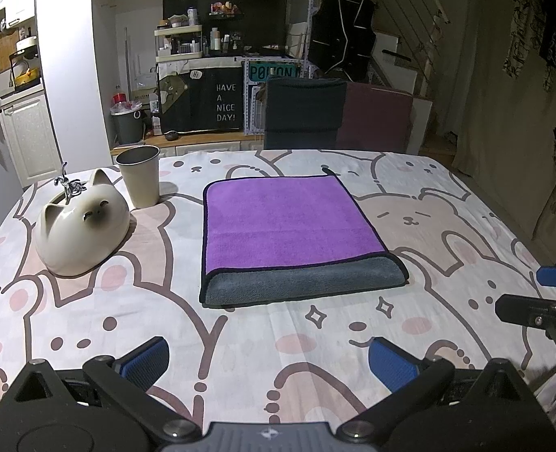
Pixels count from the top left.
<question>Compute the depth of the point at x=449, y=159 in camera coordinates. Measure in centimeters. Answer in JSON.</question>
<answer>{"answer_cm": 264.9}</answer>
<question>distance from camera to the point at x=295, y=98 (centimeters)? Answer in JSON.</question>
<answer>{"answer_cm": 126.1}</answer>
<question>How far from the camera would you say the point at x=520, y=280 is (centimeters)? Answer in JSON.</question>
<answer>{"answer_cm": 45.2}</answer>
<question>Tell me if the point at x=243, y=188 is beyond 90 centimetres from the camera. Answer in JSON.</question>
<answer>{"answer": false}</answer>
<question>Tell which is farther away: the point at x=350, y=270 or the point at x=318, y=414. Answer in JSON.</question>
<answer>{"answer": "point at x=350, y=270"}</answer>
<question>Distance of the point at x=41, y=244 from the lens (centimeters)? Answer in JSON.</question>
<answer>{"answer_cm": 35.1}</answer>
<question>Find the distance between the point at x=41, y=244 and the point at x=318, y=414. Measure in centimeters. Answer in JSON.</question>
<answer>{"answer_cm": 44.0}</answer>
